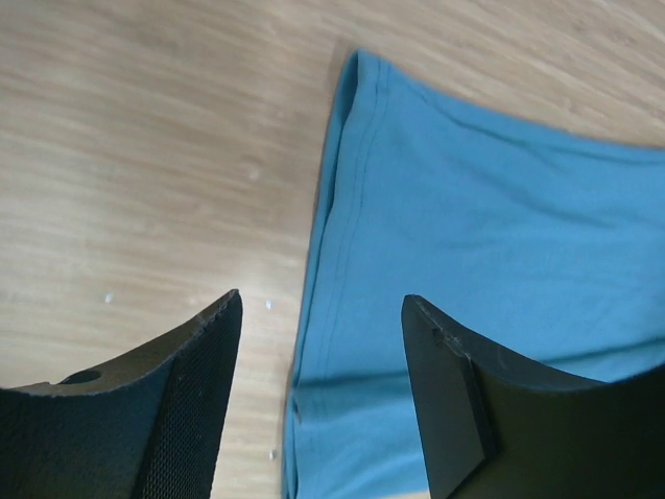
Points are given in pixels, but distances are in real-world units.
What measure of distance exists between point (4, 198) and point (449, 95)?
222 mm

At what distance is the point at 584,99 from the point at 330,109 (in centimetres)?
15.6

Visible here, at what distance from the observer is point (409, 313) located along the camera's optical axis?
135 millimetres

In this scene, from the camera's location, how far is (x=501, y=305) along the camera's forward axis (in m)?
0.267

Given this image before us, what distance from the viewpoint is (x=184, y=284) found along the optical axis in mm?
214

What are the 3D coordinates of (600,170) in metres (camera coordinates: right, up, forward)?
(0.170, 0.050, 0.256)

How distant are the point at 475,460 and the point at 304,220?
0.159 m

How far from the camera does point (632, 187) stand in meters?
0.267

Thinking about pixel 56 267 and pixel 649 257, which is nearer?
pixel 56 267

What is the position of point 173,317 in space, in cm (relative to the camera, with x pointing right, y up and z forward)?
(-8.4, -3.6, 21.7)

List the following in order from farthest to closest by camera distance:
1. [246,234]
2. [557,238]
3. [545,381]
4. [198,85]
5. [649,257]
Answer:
[649,257] → [557,238] → [246,234] → [198,85] → [545,381]

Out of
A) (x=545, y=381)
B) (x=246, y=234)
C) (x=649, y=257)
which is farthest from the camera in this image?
(x=649, y=257)

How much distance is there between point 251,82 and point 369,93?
2.28 inches

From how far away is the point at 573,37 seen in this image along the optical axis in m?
0.230

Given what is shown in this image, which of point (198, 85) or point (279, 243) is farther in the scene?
point (279, 243)

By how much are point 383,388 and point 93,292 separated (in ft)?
0.575

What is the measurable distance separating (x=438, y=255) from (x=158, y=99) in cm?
17.1

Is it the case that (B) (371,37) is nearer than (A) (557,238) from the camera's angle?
Yes

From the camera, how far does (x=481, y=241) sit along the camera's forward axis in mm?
250

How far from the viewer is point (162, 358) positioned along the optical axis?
8.8 centimetres

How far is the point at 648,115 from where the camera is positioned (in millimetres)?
256

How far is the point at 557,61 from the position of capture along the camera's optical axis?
0.231 m

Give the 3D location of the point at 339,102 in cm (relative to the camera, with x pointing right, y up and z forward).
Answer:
(0.4, 7.4, 20.7)
